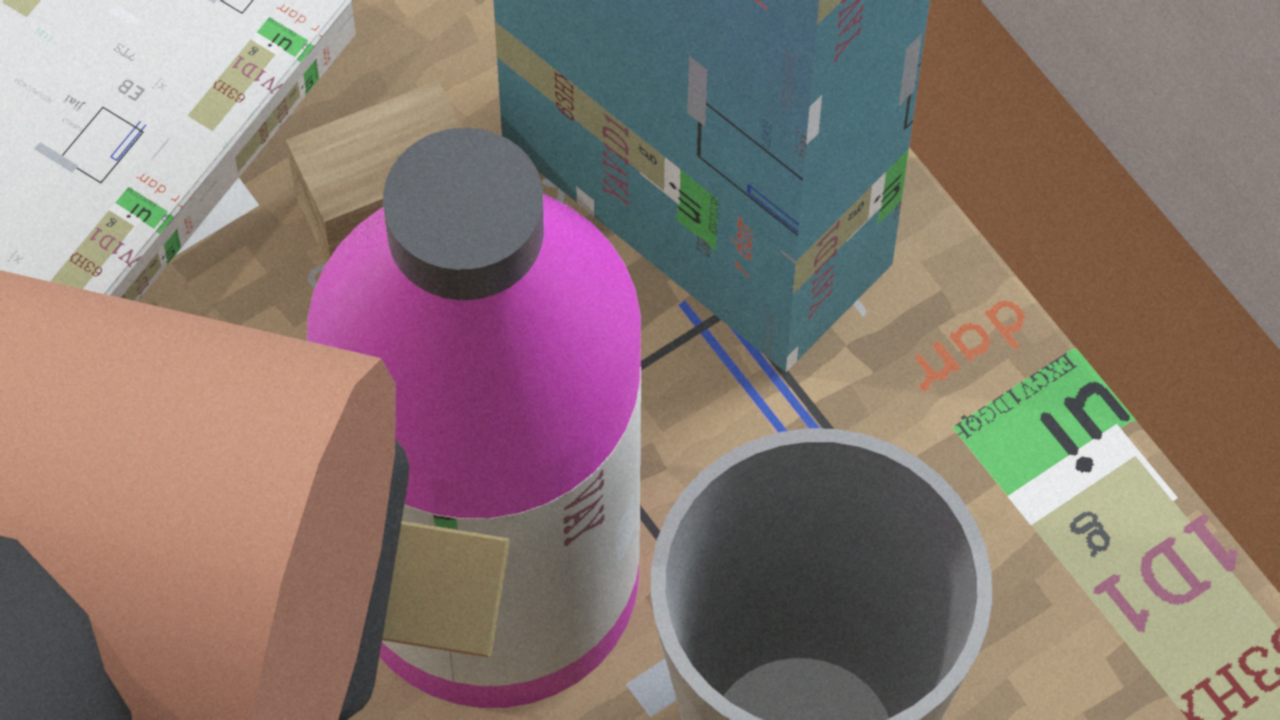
the bottle seen at (503, 400) depth from viewpoint (mm)	730
pixel (948, 447) depth (mm)	886
pixel (437, 557) depth value (mm)	675
relative depth pixel (462, 693) wrt pixel (33, 629) (mm)	375
the bottle seen at (503, 400) → pixel (277, 717) length (mm)	236
nearer the camera, pixel (1271, 154) or pixel (696, 57)	pixel (696, 57)
pixel (277, 717) depth estimate (mm)	499
